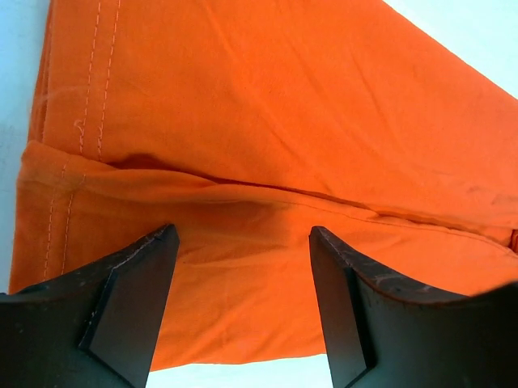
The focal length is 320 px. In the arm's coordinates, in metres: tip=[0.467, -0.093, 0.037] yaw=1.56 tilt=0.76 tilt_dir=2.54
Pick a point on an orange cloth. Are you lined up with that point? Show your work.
Orange cloth: at (247, 124)
Spot straight below the gripper: (229, 223)
Offset right in the picture ~ 0.008 m
Offset up in the picture ~ 0.048 m
Picture right, in the arm's axes = (cos(yaw), sin(yaw)) = (cos(1.56), sin(1.56)) = (0.011, 1.000)
Picture up, in the arm's axes = (-sin(yaw), cos(yaw)) = (-1.000, 0.011)
Move = offset right * picture right + offset up * picture up = 0.008 * (0.011, 1.000) + 0.048 * (-1.000, 0.011) = (-0.048, 0.009) m
Goal = tip + move = (0.467, -0.093) + (-0.048, 0.009) = (0.419, -0.084) m
Distance to move = sqrt((-0.048)**2 + 0.009**2) = 0.049 m
Lined up (within 0.02 m)? 0.049 >= 0.02, so no
